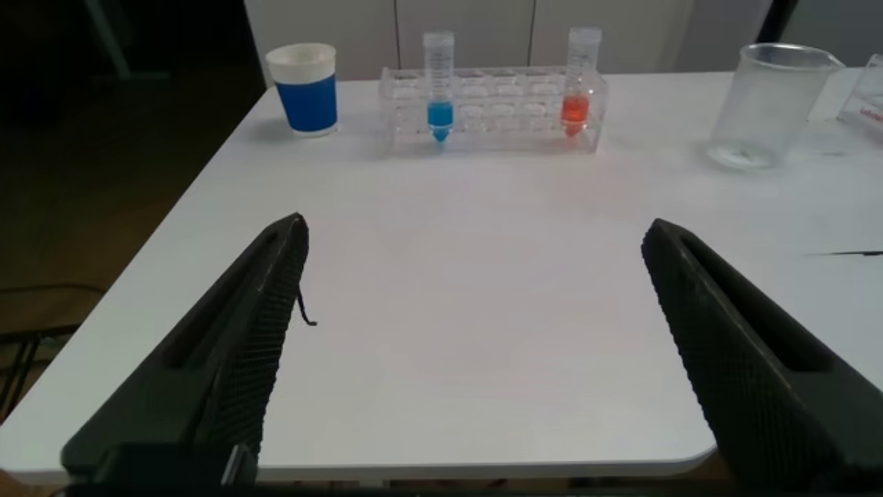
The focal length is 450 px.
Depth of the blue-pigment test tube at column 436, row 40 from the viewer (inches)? 17.5 in, roughly.
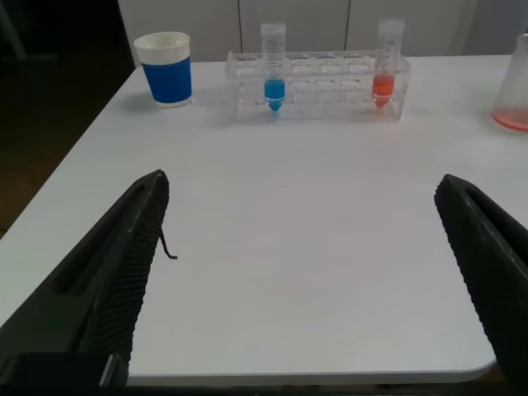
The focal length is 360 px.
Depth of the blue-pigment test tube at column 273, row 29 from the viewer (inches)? 17.3 in, roughly.
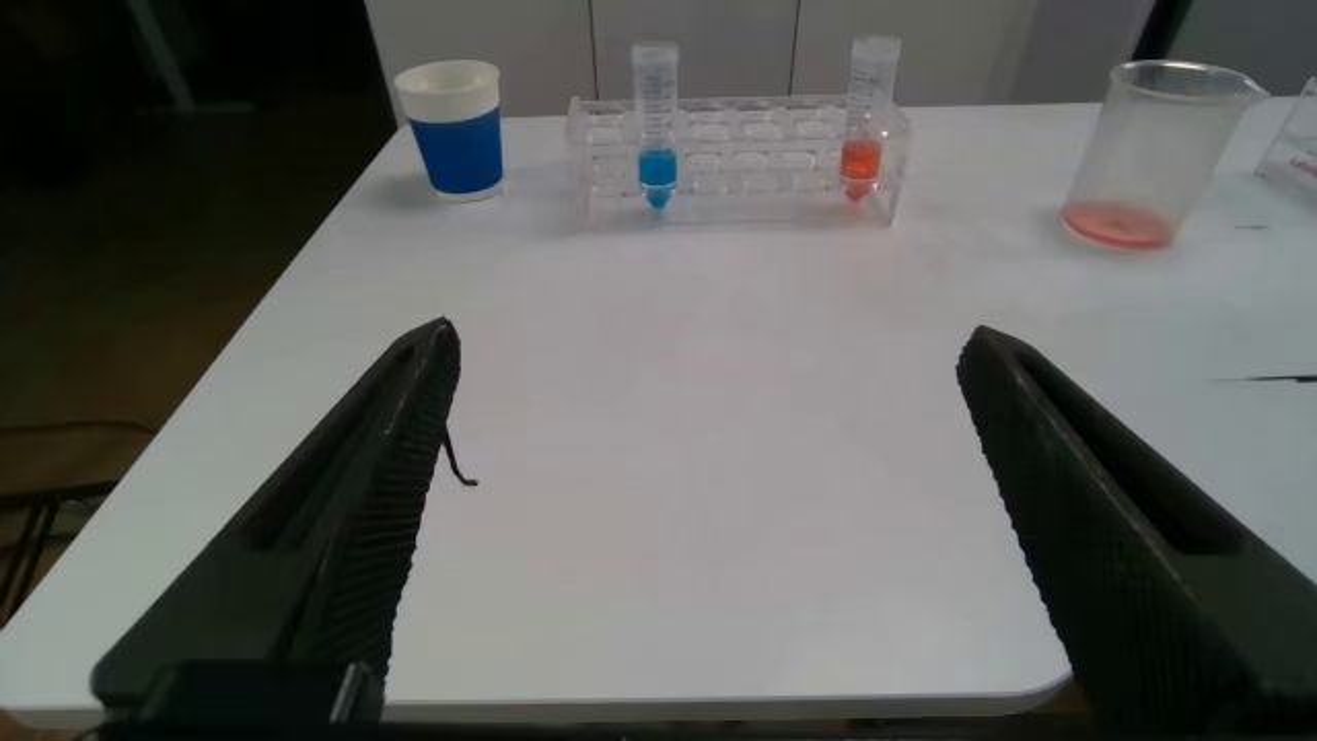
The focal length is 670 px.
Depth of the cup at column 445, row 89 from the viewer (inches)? 20.6 in, roughly.
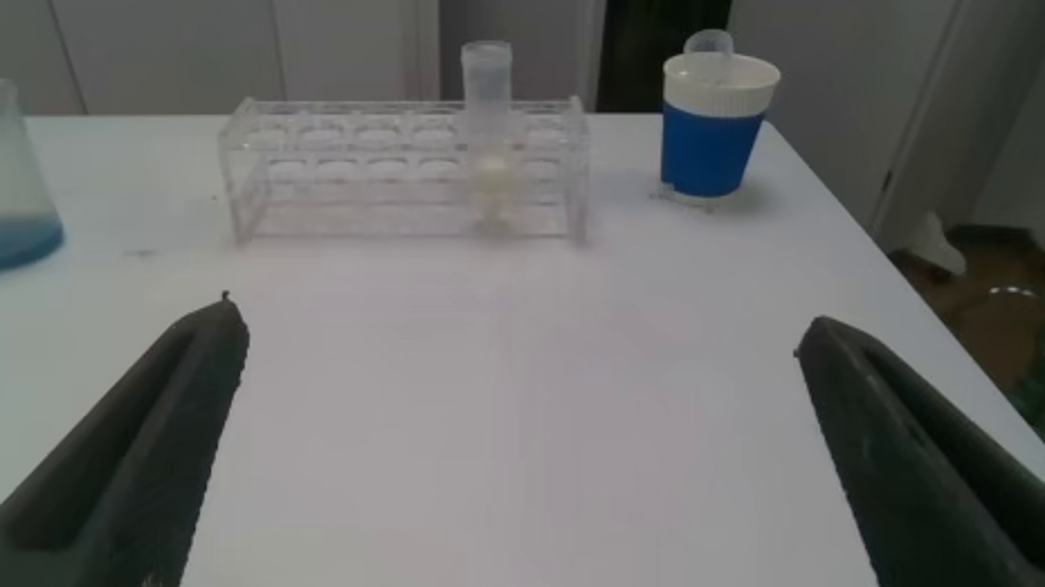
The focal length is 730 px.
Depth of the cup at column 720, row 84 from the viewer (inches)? 19.7 in, roughly.
